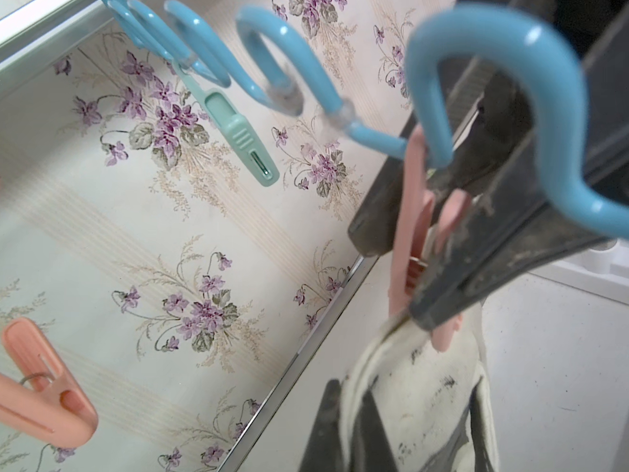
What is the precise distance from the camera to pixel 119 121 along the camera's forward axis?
1.029ft

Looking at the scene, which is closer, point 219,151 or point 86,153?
point 86,153

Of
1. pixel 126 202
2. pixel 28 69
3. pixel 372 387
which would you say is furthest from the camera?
pixel 126 202

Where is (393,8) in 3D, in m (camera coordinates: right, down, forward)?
(0.121, -0.323, 0.456)

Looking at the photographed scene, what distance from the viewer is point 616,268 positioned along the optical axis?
242mm

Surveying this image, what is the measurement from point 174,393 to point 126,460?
0.226 ft

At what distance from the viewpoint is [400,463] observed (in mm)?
90

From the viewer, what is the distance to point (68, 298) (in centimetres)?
32.0

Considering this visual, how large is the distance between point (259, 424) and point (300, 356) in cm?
8.5

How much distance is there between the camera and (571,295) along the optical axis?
0.284 m

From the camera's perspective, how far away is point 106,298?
33.8cm

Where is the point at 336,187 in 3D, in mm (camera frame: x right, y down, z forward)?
(35, -68, 469)

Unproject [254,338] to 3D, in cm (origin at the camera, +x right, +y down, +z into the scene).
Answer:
(-7.3, 12.0, 42.9)

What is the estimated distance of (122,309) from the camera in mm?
347

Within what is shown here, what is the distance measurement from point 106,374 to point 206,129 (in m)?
0.248

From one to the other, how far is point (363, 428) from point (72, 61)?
13.74 inches

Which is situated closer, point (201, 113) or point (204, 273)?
point (201, 113)

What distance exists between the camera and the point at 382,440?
0.236 feet

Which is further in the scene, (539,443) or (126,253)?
(126,253)

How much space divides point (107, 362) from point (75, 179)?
167mm

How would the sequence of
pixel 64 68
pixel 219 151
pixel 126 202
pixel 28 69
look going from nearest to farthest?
1. pixel 28 69
2. pixel 64 68
3. pixel 126 202
4. pixel 219 151

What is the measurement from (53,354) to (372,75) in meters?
0.456

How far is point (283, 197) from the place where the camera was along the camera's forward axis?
1.395 feet
